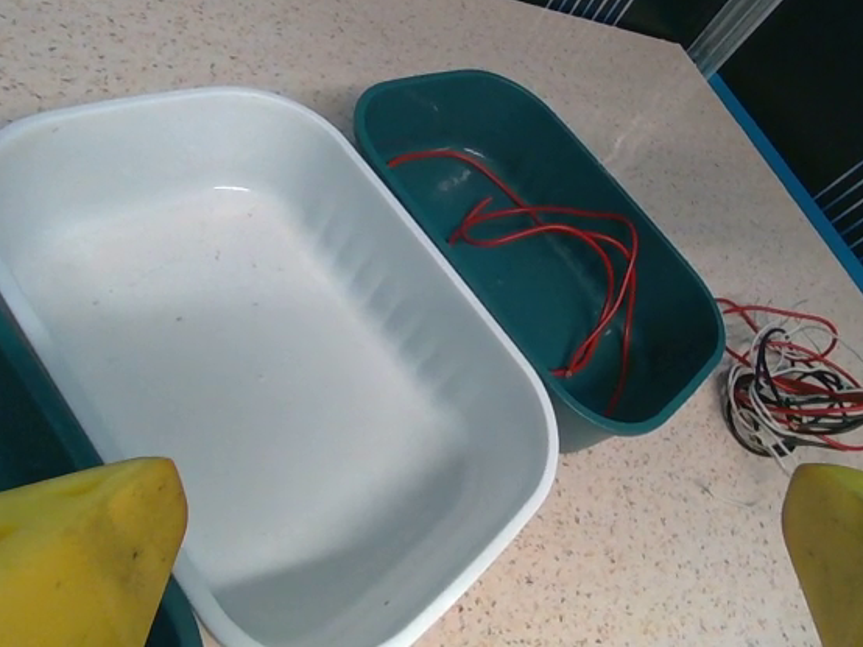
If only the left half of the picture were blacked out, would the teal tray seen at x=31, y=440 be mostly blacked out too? yes
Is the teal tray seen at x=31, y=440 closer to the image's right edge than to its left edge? no
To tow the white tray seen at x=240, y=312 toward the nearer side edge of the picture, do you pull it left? yes
